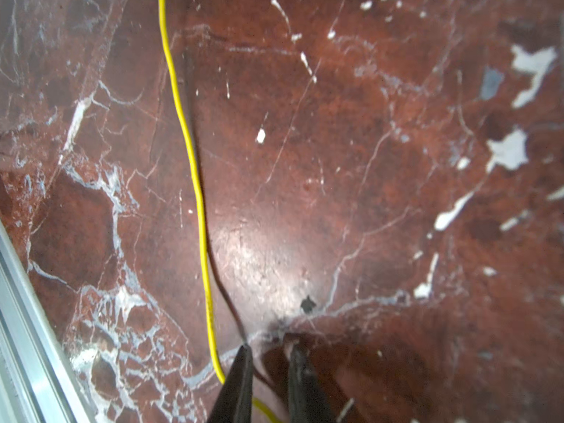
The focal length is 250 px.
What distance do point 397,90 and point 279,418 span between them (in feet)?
0.41

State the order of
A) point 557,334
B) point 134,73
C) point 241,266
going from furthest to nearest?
1. point 134,73
2. point 241,266
3. point 557,334

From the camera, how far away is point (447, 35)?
0.281 ft

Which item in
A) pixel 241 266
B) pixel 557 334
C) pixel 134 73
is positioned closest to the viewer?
pixel 557 334

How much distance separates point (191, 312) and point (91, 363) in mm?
86

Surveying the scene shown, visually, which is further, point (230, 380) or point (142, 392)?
point (142, 392)

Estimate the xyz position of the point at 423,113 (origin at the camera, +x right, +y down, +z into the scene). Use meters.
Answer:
(0.047, -0.031, 0.087)

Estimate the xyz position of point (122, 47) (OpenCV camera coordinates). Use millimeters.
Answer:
(-97, -93, 146)

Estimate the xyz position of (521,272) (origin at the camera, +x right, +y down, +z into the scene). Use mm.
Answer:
(69, 16, 76)

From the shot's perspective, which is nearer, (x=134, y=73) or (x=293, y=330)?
(x=293, y=330)

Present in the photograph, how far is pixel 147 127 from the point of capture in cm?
13.5

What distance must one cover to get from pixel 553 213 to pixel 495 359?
0.139 ft

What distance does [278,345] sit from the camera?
10.0cm

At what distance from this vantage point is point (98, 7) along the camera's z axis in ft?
0.52

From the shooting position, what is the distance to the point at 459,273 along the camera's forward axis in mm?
81

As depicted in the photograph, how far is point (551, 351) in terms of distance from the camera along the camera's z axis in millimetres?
72

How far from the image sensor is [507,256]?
7.7cm

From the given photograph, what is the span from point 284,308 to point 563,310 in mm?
82

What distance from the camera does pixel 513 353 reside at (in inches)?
2.96

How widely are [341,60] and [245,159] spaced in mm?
53

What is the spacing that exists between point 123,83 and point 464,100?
6.65 inches

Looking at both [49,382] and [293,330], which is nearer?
[293,330]

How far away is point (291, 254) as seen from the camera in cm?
10.1
